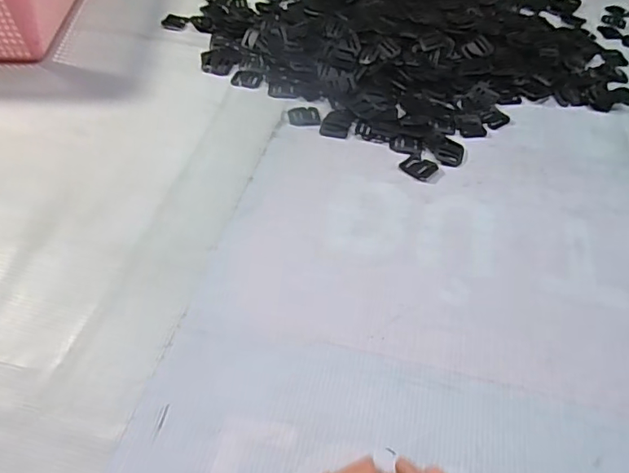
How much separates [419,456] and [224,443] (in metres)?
0.130

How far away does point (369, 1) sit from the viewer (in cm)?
75.9

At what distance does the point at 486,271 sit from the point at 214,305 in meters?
0.234

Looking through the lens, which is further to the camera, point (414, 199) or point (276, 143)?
point (276, 143)

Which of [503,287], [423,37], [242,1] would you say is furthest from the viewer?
[242,1]

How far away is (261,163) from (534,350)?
31.1 centimetres

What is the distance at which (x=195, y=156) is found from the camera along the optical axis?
549 millimetres

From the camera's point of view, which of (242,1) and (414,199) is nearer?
(414,199)

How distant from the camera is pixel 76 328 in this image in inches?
16.11

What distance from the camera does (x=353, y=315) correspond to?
0.427m

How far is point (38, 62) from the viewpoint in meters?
0.649

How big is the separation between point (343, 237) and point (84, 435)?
0.255m

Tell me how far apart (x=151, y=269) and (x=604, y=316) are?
1.228 ft

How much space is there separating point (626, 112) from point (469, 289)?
370 millimetres

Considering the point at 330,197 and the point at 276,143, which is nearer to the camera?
the point at 330,197

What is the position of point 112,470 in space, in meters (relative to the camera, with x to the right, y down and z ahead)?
(-0.128, 0.148, 0.335)

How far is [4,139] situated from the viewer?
557 mm

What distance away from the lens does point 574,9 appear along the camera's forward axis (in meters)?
0.815

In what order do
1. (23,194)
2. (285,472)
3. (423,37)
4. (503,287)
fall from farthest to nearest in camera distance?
(423,37) > (23,194) > (503,287) > (285,472)

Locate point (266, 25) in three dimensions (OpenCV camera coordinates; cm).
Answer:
(-6.4, -28.4, 71.8)

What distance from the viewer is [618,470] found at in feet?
1.144

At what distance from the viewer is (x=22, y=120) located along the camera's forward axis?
58.3 cm

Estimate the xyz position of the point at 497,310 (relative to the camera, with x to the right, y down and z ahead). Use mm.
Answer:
(149, 60, 433)
